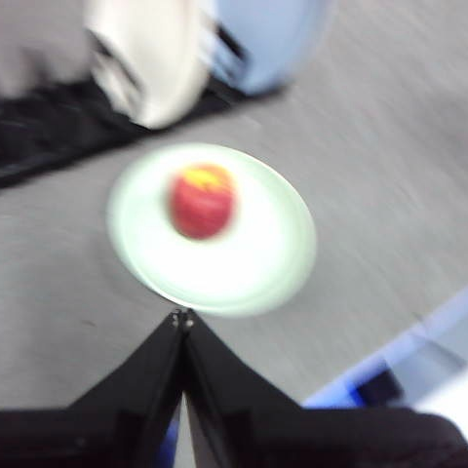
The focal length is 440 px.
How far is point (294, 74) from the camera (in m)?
0.623
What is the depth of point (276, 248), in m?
0.462
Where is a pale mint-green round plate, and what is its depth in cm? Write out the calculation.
Location: (241, 272)
Edge pixels: (117, 181), (308, 277)
Span in pixels = sqrt((308 - 117)^2 + (277 - 181)^2) = 214 px
True span ≈ 23.2 cm
Depth = focal length * true span / span in pixels = 440 * 23.2 / 214 = 47.7 cm
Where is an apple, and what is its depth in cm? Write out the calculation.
Location: (202, 189)
Edge pixels: (201, 164), (201, 239)
Span in pixels = 239 - 164 = 75 px
True span ≈ 7.5 cm
Depth = focal length * true span / span in pixels = 440 * 7.5 / 75 = 44.0 cm
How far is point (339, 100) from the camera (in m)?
0.600
